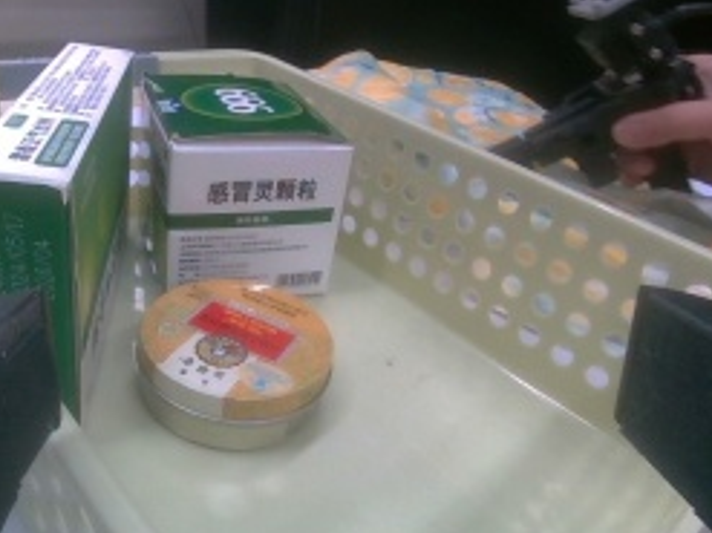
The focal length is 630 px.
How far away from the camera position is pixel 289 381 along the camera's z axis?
0.678ft

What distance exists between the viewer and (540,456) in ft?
0.783

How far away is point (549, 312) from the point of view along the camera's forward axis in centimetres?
25.8

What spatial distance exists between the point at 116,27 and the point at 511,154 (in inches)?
57.02

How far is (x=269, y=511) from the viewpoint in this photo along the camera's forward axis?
0.190m

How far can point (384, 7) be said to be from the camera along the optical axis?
1259mm

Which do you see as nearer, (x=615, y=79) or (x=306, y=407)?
(x=306, y=407)

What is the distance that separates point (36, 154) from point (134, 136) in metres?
0.161

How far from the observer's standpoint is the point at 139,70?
296 mm

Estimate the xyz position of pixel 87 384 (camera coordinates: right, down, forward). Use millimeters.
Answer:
(-88, 39, 196)

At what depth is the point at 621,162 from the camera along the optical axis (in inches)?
16.40

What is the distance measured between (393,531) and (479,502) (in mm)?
35

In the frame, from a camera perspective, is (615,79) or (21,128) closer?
(21,128)

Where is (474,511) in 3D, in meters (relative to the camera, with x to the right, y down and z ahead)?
(0.038, 0.080, 0.210)

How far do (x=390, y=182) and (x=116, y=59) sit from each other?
0.439ft

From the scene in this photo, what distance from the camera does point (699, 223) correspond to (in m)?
0.434

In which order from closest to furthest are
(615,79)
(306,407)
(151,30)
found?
(306,407)
(615,79)
(151,30)

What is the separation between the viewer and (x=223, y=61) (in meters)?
0.330

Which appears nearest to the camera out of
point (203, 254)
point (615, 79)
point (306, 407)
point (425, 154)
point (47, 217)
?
point (47, 217)

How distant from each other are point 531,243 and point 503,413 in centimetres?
6.8

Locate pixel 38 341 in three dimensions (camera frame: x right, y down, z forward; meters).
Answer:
(-0.044, 0.010, 0.082)

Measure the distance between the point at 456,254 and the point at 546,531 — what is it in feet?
0.389

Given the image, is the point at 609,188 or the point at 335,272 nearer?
the point at 335,272
